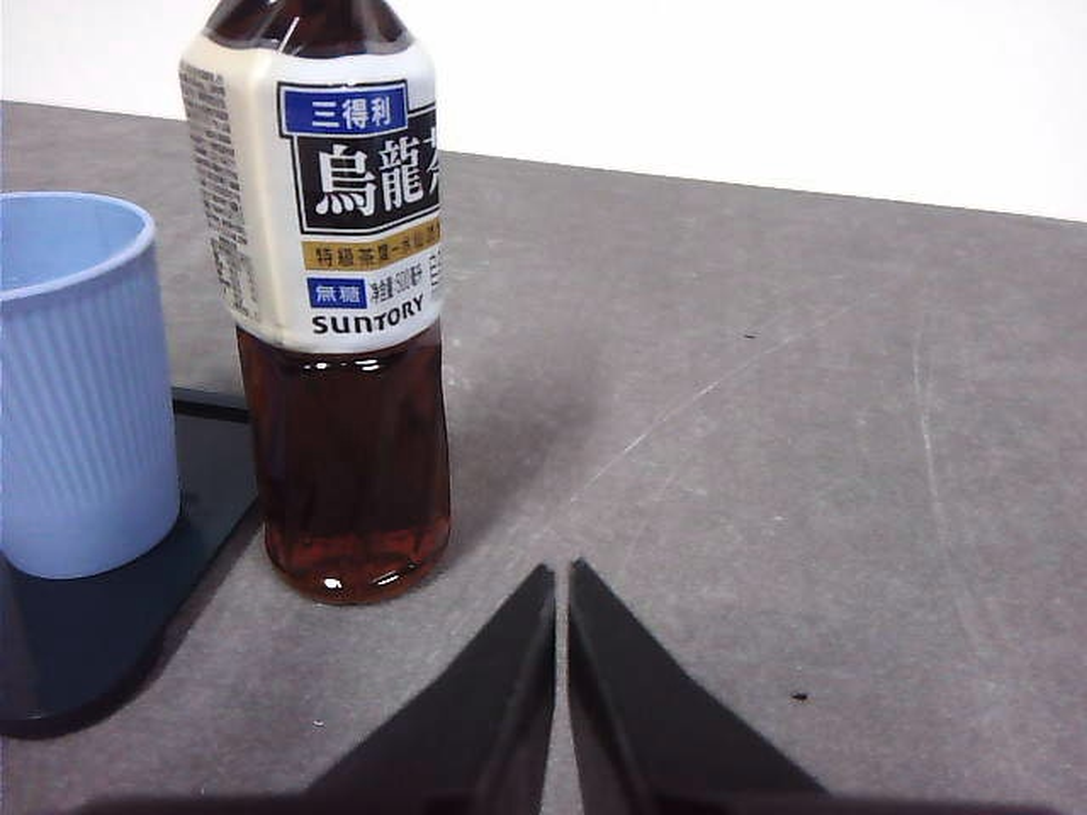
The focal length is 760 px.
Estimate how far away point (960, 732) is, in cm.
23.7
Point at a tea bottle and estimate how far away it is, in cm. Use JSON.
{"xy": [335, 289], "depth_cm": 19.4}
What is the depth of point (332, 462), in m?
0.226
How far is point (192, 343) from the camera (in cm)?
38.3
